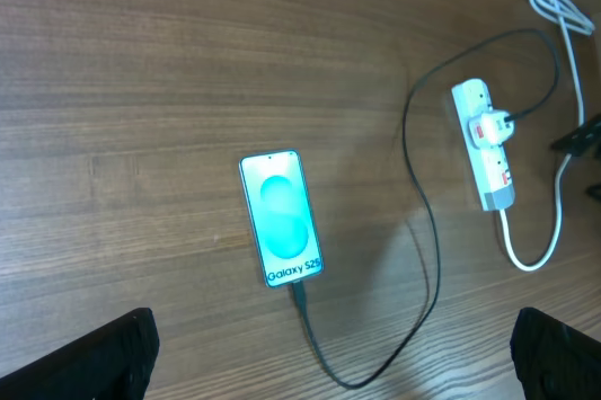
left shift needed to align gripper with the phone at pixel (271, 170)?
Yes
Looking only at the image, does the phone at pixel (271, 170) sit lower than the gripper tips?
No.
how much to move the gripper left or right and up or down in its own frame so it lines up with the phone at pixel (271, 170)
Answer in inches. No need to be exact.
Move 3in left and 3in down.
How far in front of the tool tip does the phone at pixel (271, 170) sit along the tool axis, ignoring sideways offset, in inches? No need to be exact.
Around 12in forward.
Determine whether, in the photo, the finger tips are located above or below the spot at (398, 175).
The finger tips appear below the spot at (398, 175) in the photo.
